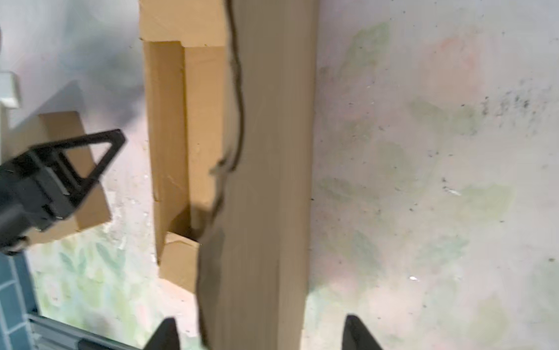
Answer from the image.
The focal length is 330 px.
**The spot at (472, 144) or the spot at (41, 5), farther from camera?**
the spot at (41, 5)

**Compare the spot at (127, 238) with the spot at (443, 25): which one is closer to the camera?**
the spot at (443, 25)

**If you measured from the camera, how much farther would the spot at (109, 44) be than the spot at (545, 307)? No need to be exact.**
around 15 centimeters

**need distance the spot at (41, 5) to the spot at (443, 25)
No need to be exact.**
around 55 centimeters

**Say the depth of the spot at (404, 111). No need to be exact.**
around 27 centimeters

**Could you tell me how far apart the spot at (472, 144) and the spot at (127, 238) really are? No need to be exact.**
around 45 centimeters

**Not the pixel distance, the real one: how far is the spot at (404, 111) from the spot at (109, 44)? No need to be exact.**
around 37 centimeters

